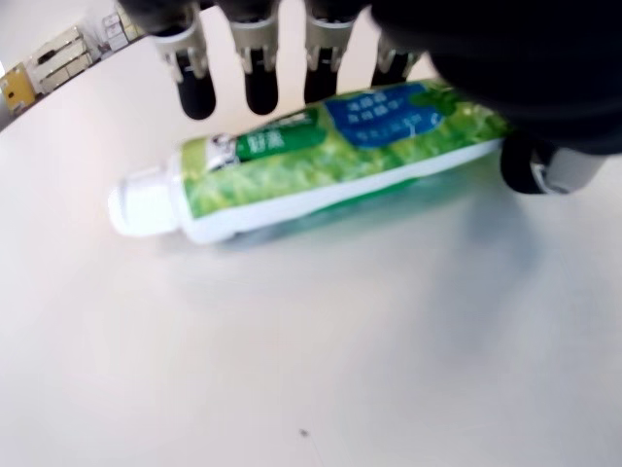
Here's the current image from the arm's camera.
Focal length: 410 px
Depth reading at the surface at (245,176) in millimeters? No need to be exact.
Close to 88 mm.
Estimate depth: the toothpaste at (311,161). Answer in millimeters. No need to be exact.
89 mm, roughly.
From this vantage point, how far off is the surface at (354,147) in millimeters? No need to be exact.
Its depth is about 89 mm.
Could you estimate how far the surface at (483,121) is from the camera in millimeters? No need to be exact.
91 mm or so.
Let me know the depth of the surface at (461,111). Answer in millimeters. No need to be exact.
I'd estimate 91 mm.
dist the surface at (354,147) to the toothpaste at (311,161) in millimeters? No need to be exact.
Roughly 10 mm.
